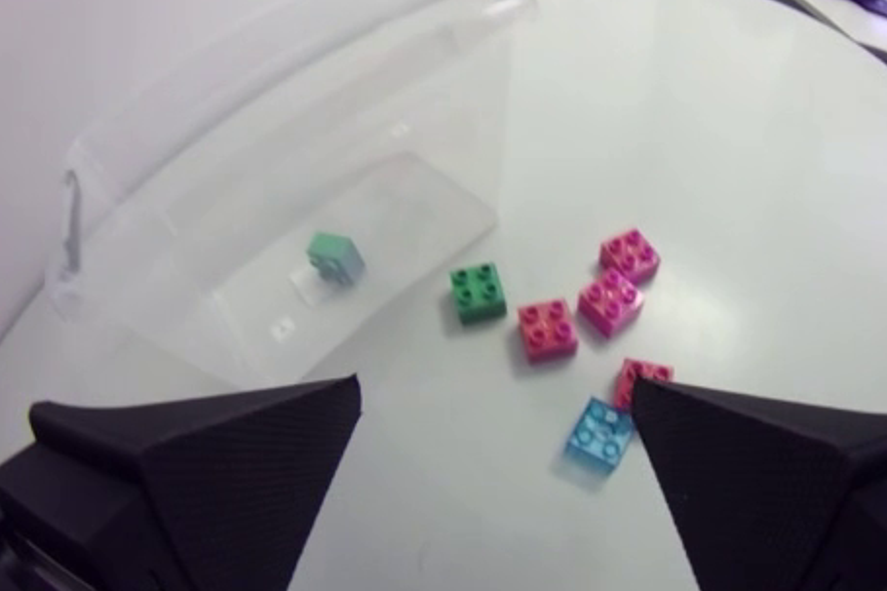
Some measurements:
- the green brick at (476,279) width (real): 3 cm.
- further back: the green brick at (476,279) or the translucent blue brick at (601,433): The green brick.
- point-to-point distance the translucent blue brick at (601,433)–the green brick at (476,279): 13 cm.
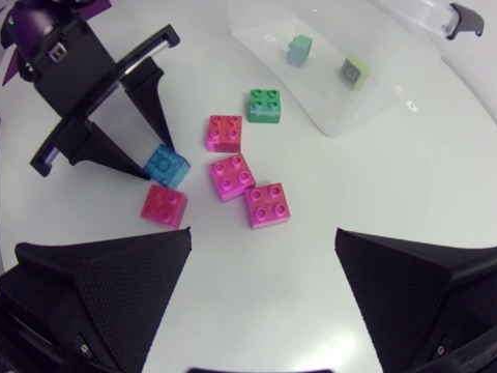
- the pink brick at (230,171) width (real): 3 cm.
